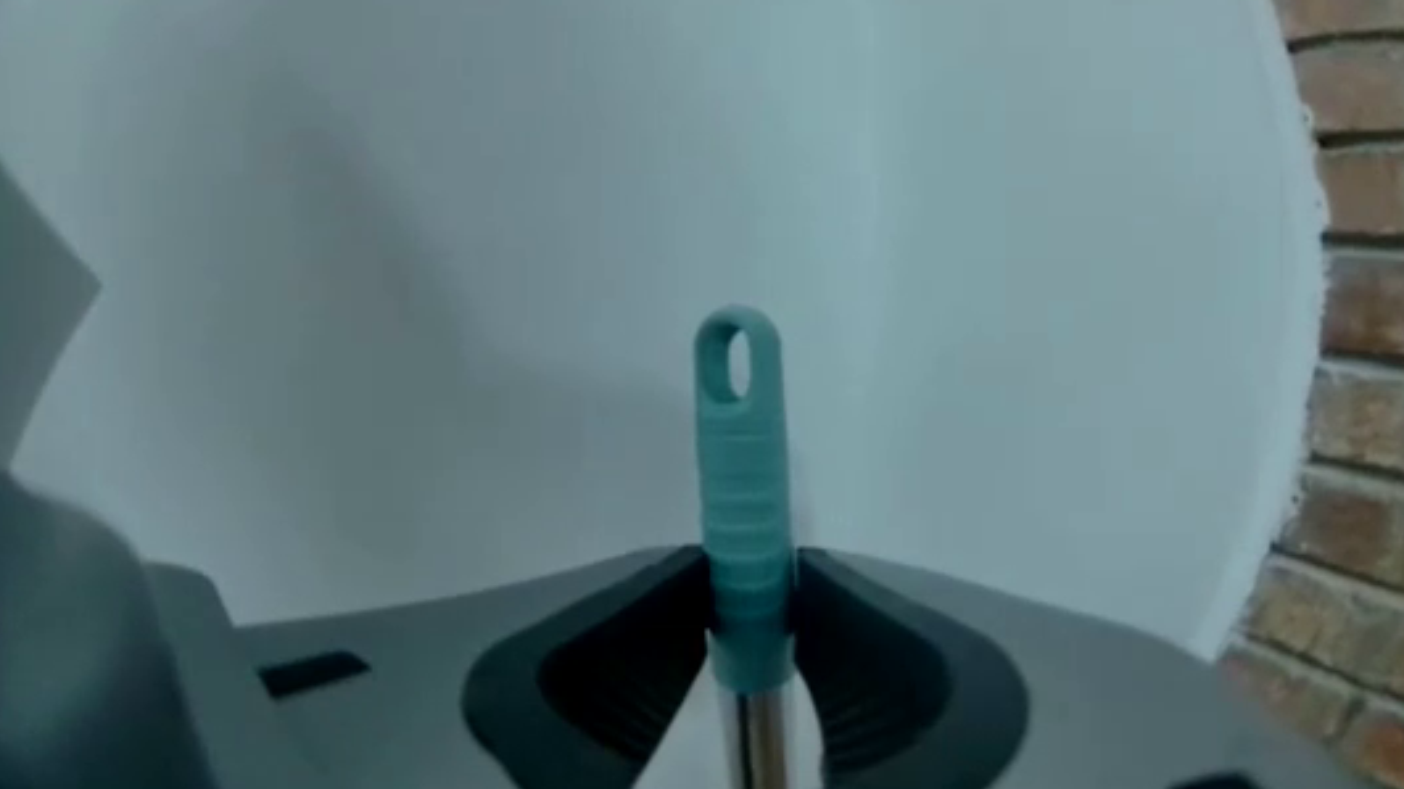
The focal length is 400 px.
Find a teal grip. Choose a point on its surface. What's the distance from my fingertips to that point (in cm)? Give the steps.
Where the fingertips would meet: pixel (729, 530), depth ≈ 10.7 cm
Teal grip: pixel (745, 526), depth ≈ 9.6 cm
Forward = object depth − fingertip depth = 9.6 − 10.7 = -1.1 cm
Right of the fingertips ≈ 0.5 cm
Down from the fingertips ≈ -0.7 cm
Total distance = √(forward² + right² + down²) = √((-1.1)² + 0.5² + (-0.7)²) = 1.4 cm
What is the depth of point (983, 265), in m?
0.129
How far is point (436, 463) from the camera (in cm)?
12.1
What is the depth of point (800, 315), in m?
0.163
